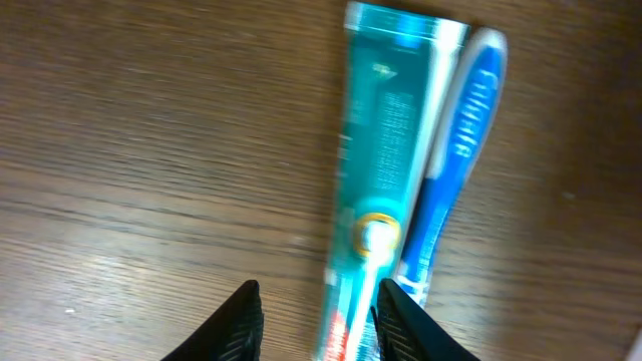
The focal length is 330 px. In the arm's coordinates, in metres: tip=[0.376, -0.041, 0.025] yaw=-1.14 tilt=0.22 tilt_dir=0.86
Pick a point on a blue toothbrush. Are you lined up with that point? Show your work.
Blue toothbrush: pixel (456, 150)
Spot straight below the gripper: (327, 244)
Error right in the image ≈ 0.042 m
Error up in the image ≈ 0.040 m
Image right, in the arm's axes = (cos(yaw), sin(yaw)) = (cos(-1.14), sin(-1.14)) = (0.418, -0.909)
Image up, in the arm's axes = (-sin(yaw), cos(yaw)) = (0.909, 0.418)
Move = error right · image right + error up · image up = 0.042 · (0.418, -0.909) + 0.040 · (0.909, 0.418) = (0.054, -0.021) m
Goal = tip + move = (0.376, -0.041) + (0.054, -0.021) = (0.430, -0.062) m
Length of the move = √(0.054² + (-0.021)²) = 0.058 m
Lined up (within 0.02 m)? 0.058 ≥ 0.02, so no
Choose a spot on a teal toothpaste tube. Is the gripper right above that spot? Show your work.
Teal toothpaste tube: pixel (386, 159)
Spot straight below the gripper: (327, 244)
Error right in the image ≈ 0.019 m
Error up in the image ≈ 0.037 m
Image right, in the arm's axes = (cos(yaw), sin(yaw)) = (cos(-1.14), sin(-1.14)) = (0.418, -0.909)
Image up, in the arm's axes = (-sin(yaw), cos(yaw)) = (0.909, 0.418)
Move = error right · image right + error up · image up = 0.019 · (0.418, -0.909) + 0.037 · (0.909, 0.418) = (0.042, -0.002) m
Goal = tip + move = (0.376, -0.041) + (0.042, -0.002) = (0.418, -0.043) m
Length of the move = √(0.042² + (-0.002)²) = 0.042 m
Lined up (within 0.02 m)? 0.042 ≥ 0.02, so no
